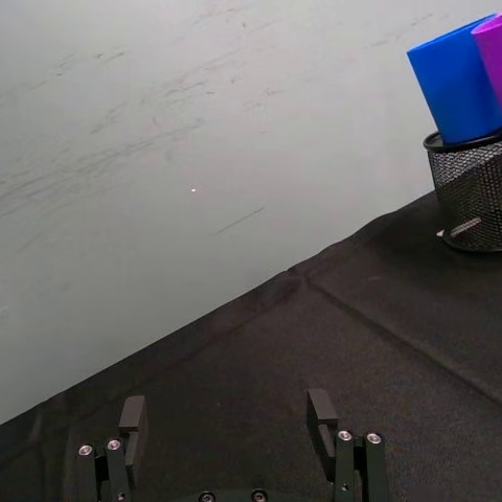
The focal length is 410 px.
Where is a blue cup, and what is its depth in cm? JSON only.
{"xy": [450, 70], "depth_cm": 29.7}
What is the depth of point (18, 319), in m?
0.663
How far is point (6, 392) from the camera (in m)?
0.693
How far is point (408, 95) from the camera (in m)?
0.795
